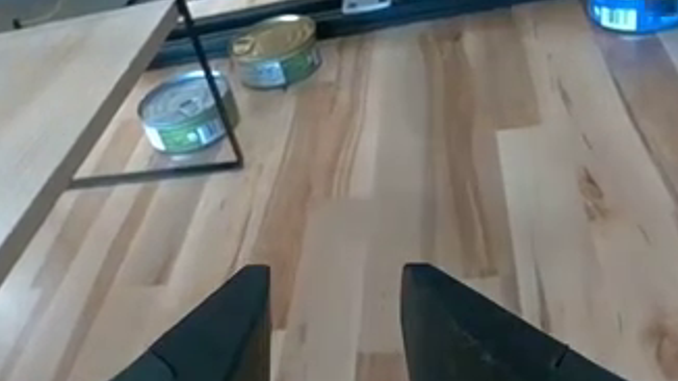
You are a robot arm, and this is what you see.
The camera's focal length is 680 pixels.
object width the gold-lidded can at <275, 53> = 8cm
